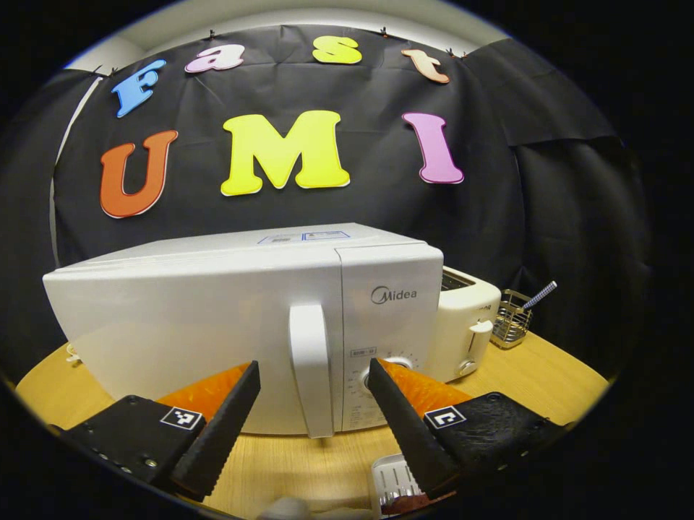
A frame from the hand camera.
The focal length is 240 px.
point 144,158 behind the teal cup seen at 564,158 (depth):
no teal cup visible
depth of point 408,258:
13.4 cm
boxy white microwave oven in frame:
yes
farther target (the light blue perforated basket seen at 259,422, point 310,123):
no light blue perforated basket in this image
point 315,152 vs point 194,343 farther:
point 315,152
